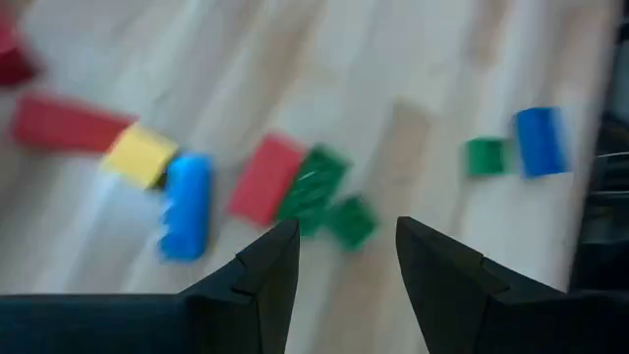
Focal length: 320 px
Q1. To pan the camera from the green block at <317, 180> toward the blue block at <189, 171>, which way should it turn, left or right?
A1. left

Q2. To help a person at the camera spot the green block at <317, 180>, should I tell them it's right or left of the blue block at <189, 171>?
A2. right

